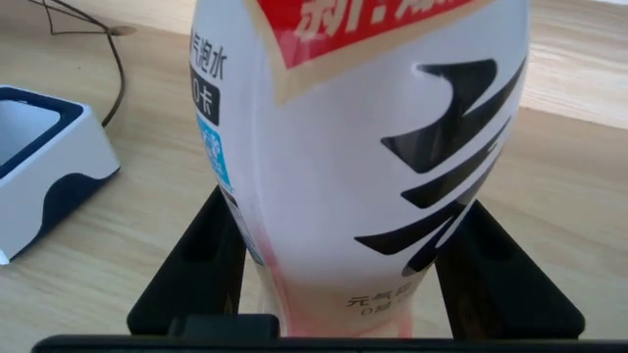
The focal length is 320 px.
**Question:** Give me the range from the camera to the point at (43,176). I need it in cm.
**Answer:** 21.6

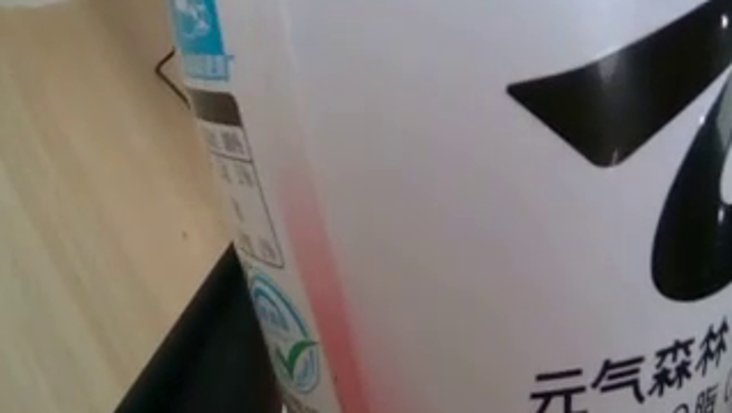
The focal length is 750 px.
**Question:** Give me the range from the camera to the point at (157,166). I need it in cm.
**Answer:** 37.5

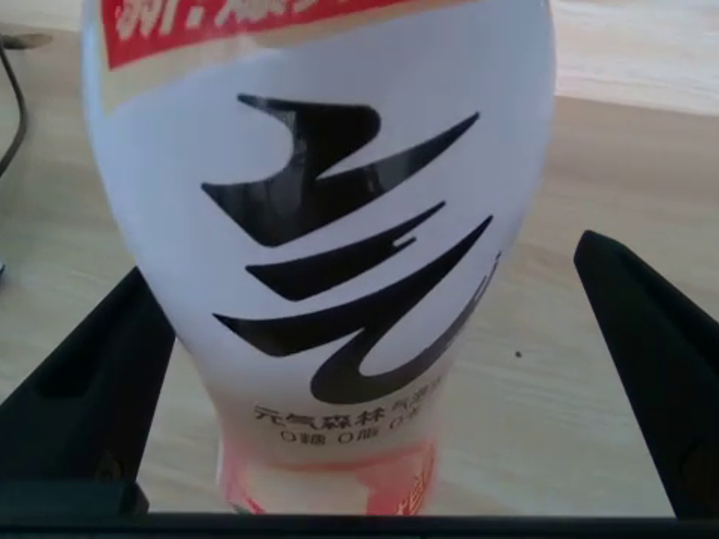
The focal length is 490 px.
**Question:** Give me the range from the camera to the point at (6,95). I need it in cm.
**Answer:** 39.2

